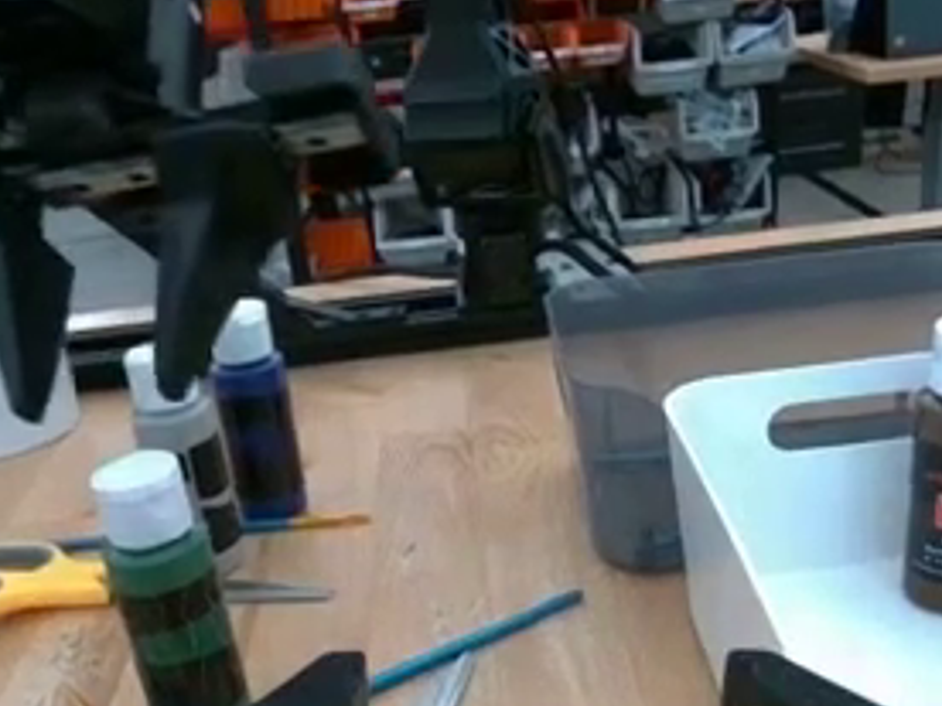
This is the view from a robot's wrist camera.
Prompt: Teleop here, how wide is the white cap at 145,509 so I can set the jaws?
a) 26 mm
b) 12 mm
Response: a)

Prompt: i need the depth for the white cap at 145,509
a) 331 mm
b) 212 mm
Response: a)

